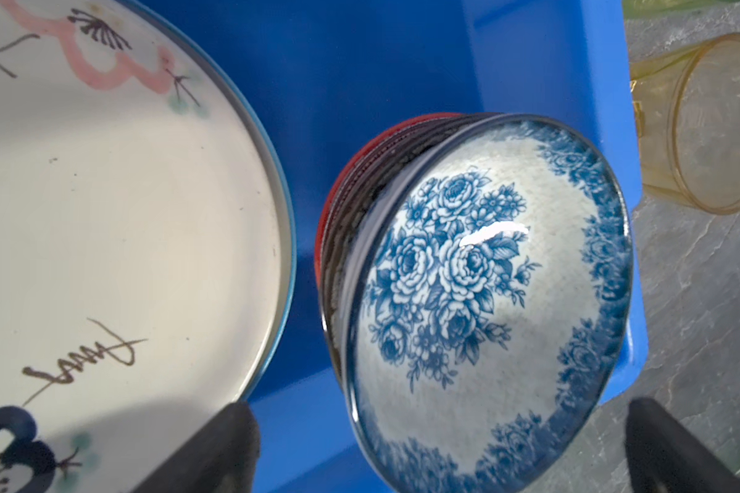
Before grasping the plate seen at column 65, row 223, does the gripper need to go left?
Yep.
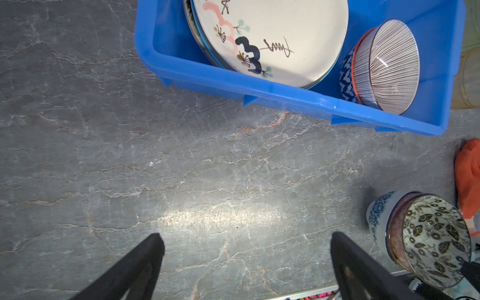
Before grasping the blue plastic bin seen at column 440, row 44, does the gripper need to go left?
Nope.
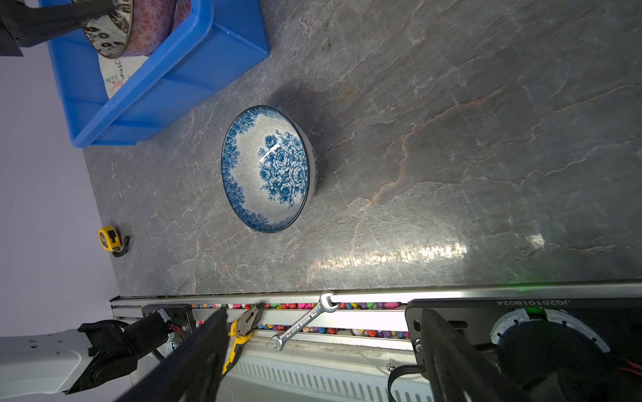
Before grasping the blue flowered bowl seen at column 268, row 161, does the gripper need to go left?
Yep.
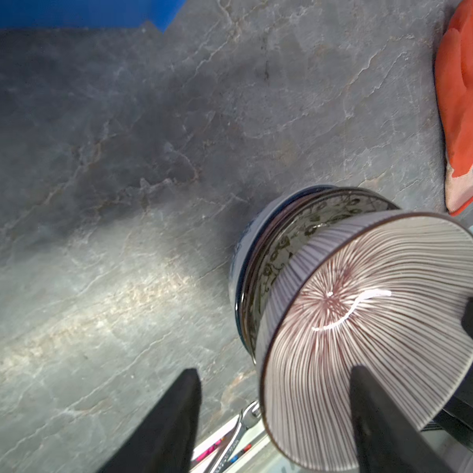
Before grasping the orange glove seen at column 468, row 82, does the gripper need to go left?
Nope.
